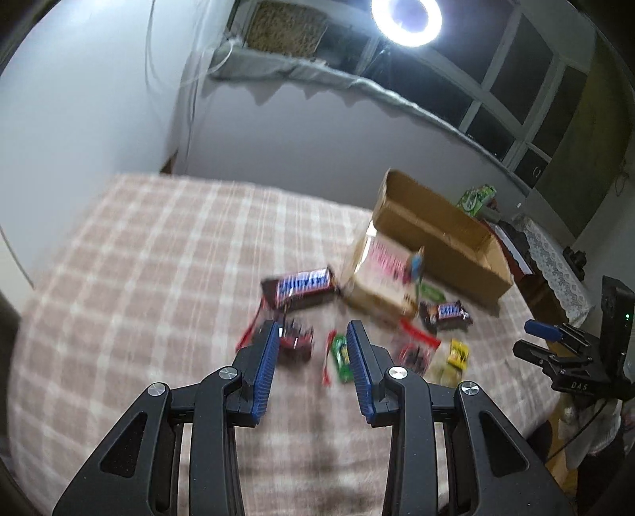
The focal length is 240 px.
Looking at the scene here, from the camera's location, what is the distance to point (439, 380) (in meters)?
0.212

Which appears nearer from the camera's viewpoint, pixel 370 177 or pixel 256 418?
pixel 256 418

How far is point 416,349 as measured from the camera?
7.81 inches

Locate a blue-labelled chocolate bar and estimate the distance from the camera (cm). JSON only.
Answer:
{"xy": [303, 283], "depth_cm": 22.5}

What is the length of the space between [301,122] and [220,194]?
0.464 metres

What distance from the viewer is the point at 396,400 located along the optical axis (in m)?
0.067

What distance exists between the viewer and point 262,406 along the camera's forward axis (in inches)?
2.77

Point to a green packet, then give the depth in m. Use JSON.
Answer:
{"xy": [341, 355], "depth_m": 0.200}

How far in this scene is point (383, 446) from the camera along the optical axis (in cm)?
15.3

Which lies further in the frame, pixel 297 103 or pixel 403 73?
pixel 403 73

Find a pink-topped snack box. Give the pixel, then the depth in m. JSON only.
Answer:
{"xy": [381, 273], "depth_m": 0.242}

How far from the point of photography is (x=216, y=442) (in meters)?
0.046

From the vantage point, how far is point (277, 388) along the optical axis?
16.8cm

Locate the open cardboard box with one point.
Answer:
(441, 238)

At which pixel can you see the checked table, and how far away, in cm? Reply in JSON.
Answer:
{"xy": [139, 257], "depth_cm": 20.1}

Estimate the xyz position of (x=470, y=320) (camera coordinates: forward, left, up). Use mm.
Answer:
(273, -212, -76)

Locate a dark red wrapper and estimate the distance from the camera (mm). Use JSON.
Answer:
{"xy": [296, 338], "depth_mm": 173}

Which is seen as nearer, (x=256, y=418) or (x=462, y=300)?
(x=256, y=418)

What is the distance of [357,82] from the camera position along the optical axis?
21.12 inches

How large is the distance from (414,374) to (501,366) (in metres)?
0.309

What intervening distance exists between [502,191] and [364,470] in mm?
1254

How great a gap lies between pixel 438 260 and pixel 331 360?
8.27 inches

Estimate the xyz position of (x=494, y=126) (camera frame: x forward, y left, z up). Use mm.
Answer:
(1308, -1445, 1099)
